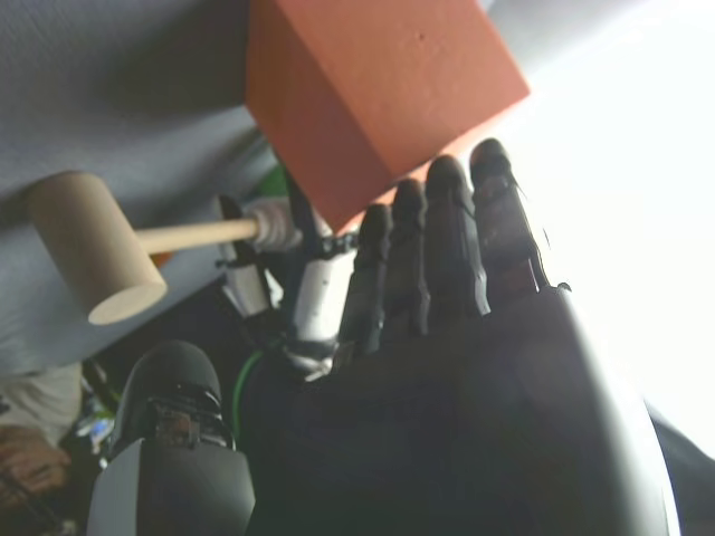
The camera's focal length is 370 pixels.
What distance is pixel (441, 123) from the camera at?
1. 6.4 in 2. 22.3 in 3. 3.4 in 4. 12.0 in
1
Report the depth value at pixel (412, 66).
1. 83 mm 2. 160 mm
2
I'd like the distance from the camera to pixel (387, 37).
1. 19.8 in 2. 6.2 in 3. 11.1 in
2
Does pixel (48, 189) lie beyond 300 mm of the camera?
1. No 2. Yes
1
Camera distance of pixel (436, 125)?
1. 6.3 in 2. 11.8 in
1
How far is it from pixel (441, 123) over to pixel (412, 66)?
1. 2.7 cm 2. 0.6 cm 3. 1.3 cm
1
